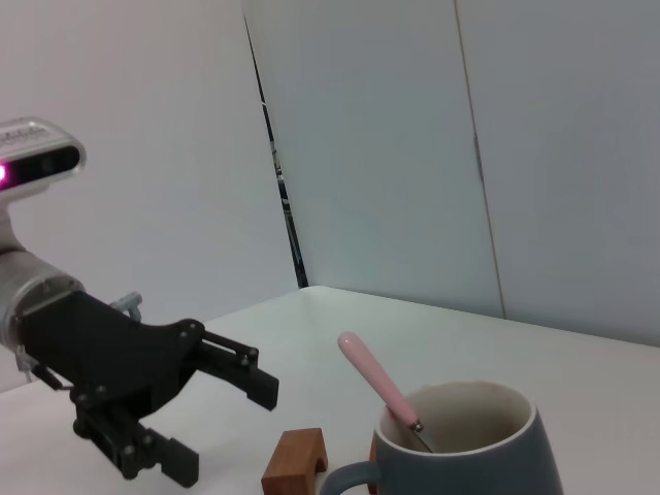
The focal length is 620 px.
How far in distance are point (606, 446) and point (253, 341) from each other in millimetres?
474

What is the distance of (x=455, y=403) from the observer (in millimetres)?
328

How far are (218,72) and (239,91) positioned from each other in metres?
0.04

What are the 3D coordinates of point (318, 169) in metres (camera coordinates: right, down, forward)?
(-0.028, -0.119, 0.933)

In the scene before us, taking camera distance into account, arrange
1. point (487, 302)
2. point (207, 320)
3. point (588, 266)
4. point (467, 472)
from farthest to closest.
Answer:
point (207, 320)
point (487, 302)
point (588, 266)
point (467, 472)

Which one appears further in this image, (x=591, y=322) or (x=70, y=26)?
(x=70, y=26)

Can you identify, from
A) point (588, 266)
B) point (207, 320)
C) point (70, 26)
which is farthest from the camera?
point (207, 320)

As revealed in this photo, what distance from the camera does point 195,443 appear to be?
0.54 m

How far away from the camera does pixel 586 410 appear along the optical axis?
0.47 meters

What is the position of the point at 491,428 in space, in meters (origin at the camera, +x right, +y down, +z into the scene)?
(0.078, 0.091, 0.319)

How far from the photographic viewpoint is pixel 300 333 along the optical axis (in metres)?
0.79

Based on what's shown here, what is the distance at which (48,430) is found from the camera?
633 mm

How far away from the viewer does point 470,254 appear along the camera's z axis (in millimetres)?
723

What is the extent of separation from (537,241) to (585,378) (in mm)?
168

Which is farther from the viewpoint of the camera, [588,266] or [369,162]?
[369,162]

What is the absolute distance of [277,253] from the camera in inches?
39.61

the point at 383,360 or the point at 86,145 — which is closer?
the point at 383,360

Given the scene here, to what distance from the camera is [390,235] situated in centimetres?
83.8

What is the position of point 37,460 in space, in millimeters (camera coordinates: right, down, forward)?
(-269, 190, 566)

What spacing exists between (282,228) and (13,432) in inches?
19.22

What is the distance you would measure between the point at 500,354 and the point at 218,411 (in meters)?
0.28

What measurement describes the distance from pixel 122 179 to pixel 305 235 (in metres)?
0.29

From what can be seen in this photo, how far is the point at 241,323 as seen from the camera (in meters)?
0.90
